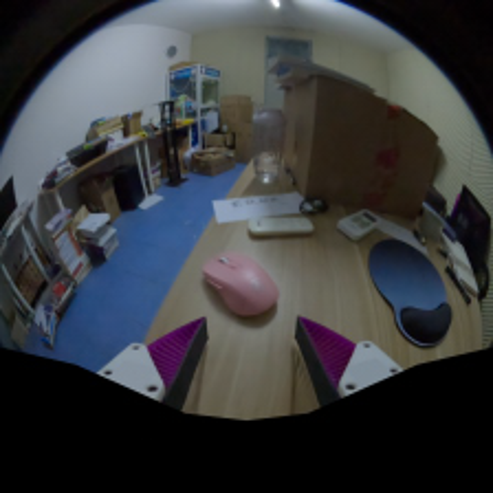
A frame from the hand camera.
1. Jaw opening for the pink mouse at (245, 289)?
about 6.0 cm
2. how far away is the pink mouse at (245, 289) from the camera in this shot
about 21.7 cm
